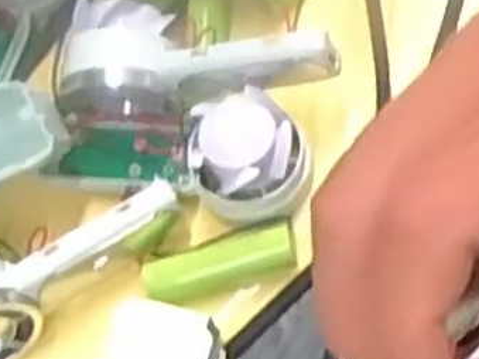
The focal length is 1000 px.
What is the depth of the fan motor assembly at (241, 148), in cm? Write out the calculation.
Edge pixels: (249, 87), (249, 225)
True size ~ 4.5 cm
Apparent size = 225 - 87 = 138 px
Depth = focal length * true size / apparent size = 1000 * 4.5 / 138 = 32.6 cm
